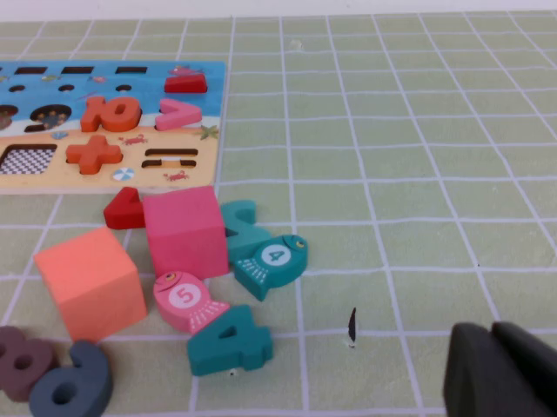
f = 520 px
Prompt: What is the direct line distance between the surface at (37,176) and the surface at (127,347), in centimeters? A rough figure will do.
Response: Around 16 cm

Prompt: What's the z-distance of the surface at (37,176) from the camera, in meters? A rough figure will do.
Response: Around 0.35 m

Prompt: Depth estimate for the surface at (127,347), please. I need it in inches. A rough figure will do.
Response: Around 10 in

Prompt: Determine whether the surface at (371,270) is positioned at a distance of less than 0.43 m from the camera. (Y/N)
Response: Y

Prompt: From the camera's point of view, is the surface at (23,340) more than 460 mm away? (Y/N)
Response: N

